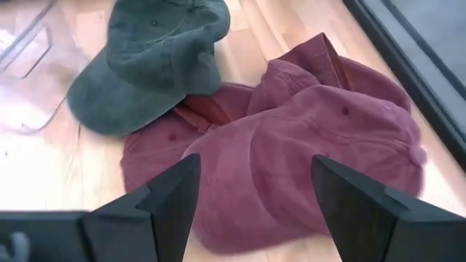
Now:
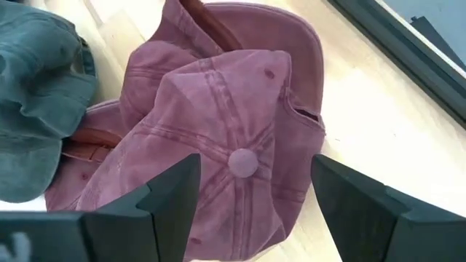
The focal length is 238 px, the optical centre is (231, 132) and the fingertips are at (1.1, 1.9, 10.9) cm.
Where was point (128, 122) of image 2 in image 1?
[253, 107]
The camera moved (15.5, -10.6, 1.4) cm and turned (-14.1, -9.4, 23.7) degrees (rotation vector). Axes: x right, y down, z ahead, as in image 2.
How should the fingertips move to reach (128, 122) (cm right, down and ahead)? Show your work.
Match in image 1: (253, 107)
Lens distortion: small
Corrected for the turn = (253, 107) rotated by (14.1, 9.4, -23.7) degrees = (269, 29)
Shift in x = 269 - 128 = 141 px
Pixels from centre = 269 - 231 = 38 px
Depth = (focal length * move right - pixels from centre * move ahead) / shift = (238 * 15.5 - 38 * 1.4) / 141 = (3689 - 53.2) / 141 = 3635.8 / 141 = 25.8 cm
Right of the camera = (x - centre x) * depth / focal length = (128 - 231) * 25.8 / 238 = -11.2 cm
Down from the camera = (y - centre y) * depth / focal length = (122 - 132) * 25.8 / 238 = -1.1 cm
From the fingertips = (right, down, depth) - fingertips = (-11.2, -1.1, 25.8) - (1.1, 1.9, 10.9) = (-12.3, -3.0, 14.9) cm
Would the fingertips close on that exact spot? no
